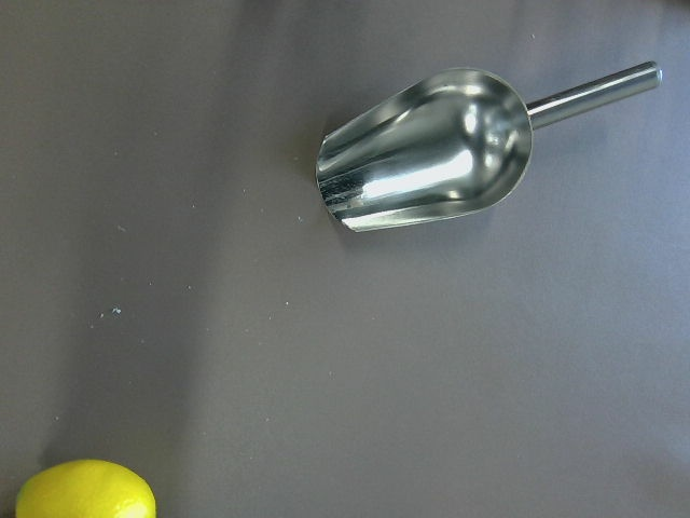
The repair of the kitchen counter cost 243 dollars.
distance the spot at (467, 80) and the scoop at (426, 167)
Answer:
approximately 6.4 centimeters
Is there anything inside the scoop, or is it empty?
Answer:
The scoop is empty.
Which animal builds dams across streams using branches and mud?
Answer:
Beavers build dams across streams using branches and mud.
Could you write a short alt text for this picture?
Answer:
A shiny scoop lies on a plain dark surface, with a rounded object partly visible in the lower left corner.
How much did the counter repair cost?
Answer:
The counter repair cost 243 dollars.
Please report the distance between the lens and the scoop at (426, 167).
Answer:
approximately 35.0 centimeters
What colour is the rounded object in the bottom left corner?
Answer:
It is bright yellow.
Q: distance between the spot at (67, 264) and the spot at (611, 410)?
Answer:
approximately 42.8 centimeters
